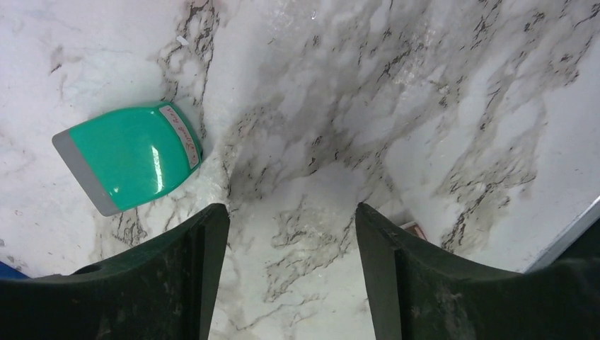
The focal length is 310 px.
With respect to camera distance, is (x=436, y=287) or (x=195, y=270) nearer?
(x=436, y=287)

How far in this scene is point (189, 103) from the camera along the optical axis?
142 millimetres

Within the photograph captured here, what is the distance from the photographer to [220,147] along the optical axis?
150mm

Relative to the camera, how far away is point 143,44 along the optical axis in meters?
0.134

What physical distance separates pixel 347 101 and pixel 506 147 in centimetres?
7.7

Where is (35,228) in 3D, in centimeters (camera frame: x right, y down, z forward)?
(-15.4, 3.3, 17.6)

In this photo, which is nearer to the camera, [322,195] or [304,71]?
[304,71]

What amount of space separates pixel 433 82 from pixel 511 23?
36 millimetres

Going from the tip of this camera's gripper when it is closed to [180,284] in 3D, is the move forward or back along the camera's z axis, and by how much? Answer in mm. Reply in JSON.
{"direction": "back", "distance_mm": 57}

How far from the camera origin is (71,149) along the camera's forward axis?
0.131 metres

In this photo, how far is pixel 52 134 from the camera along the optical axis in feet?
0.502

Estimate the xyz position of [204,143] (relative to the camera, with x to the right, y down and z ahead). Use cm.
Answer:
(-4.8, -1.4, 15.0)

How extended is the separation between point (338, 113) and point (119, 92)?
10.2 cm

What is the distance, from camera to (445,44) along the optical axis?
0.413ft

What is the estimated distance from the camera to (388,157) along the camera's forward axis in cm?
14.6

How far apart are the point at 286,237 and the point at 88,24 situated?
0.136 m

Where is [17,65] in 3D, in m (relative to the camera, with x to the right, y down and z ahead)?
(-0.132, -0.049, 0.141)

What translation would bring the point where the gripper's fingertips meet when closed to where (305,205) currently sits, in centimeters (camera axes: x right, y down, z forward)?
(0.7, -0.1, 1.0)

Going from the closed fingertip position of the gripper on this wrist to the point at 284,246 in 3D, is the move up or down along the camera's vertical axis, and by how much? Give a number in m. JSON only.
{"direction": "down", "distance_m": 0.023}

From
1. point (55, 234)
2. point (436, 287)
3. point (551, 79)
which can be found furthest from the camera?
point (55, 234)

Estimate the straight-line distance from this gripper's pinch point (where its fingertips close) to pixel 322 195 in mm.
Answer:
19

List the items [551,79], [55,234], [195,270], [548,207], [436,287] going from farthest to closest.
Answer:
[55,234] → [548,207] → [551,79] → [195,270] → [436,287]

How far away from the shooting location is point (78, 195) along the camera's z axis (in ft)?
0.543

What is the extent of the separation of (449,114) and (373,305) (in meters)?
0.088

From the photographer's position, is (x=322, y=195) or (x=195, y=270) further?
(x=322, y=195)

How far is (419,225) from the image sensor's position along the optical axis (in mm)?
159

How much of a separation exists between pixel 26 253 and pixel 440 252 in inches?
9.03
